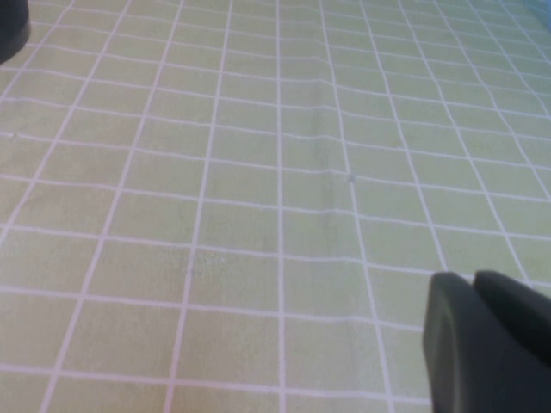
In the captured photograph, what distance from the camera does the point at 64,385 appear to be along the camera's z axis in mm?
236

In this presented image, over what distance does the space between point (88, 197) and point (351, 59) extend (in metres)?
0.300

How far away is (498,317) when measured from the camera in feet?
0.278

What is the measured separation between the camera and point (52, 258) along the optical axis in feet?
0.936

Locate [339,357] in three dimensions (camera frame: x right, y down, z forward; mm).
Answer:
(34, 72, 268)

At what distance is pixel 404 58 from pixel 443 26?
0.113 metres

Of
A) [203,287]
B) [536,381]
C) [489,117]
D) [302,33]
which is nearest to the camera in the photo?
[536,381]

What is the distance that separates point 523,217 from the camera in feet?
1.226

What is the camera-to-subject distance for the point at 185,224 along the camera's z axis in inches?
12.54

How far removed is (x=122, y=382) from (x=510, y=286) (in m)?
0.190

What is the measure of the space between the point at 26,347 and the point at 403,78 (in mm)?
395

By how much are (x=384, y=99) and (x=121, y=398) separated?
33.8 cm

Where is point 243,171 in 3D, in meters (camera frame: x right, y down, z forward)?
(-0.021, -0.032, 0.364)

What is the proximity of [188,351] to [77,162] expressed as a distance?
0.160m

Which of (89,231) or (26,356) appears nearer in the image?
(26,356)

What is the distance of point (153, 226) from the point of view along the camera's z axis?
12.34 inches

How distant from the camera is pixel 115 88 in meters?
0.413

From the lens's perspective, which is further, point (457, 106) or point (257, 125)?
point (457, 106)

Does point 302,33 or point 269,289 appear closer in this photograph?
point 269,289

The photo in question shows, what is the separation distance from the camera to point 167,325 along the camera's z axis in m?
0.266

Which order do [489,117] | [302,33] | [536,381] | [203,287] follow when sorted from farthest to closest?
[302,33] → [489,117] → [203,287] → [536,381]

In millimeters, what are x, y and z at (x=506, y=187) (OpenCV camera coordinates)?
(175, -23, 396)

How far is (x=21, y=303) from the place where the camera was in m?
0.263
